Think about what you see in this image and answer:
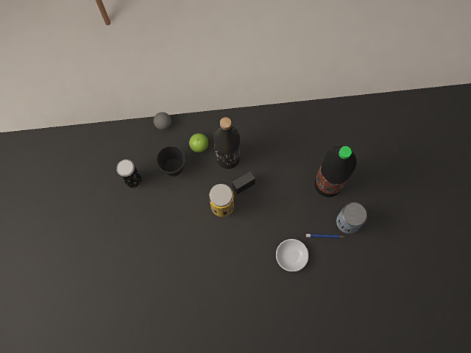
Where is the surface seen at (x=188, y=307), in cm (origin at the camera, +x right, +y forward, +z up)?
(-13.8, 170.7, -38.8)

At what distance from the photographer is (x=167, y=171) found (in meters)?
1.822

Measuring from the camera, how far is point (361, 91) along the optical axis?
2.808 metres

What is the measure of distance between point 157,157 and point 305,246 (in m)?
0.520

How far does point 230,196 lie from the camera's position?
1.655 m

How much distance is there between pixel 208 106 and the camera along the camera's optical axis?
9.169 ft

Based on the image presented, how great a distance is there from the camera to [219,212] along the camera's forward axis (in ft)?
5.631

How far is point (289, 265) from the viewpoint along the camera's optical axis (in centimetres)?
173.5

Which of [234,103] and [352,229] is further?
[234,103]

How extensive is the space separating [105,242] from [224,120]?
0.551 metres

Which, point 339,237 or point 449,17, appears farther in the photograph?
point 449,17

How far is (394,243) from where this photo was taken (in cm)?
175.5

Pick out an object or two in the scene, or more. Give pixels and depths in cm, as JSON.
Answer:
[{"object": "ball", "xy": [162, 120], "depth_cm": 181.7}, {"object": "bottle", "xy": [335, 170], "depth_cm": 156.6}]

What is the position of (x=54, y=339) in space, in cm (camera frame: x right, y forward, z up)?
(-52.9, 168.6, -47.5)

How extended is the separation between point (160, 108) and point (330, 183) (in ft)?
4.421

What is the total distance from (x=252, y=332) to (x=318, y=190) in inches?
18.48

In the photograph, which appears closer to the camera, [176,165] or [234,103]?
[176,165]

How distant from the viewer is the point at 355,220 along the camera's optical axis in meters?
1.664
